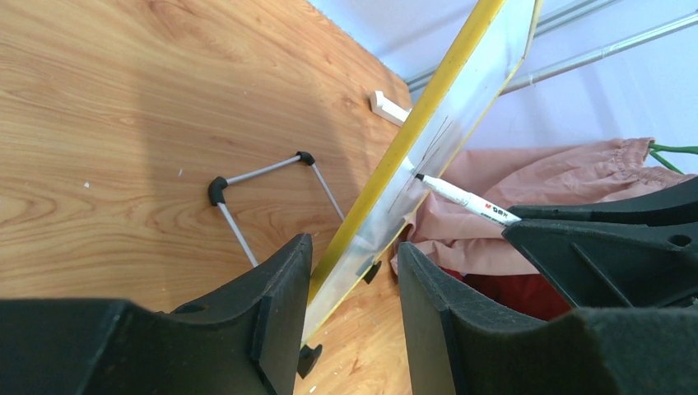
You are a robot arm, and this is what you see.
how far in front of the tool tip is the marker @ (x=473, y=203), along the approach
5 cm
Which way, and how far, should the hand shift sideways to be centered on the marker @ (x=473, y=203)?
7 cm right
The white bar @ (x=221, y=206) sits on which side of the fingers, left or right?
left
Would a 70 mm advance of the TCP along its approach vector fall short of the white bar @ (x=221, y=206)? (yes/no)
yes
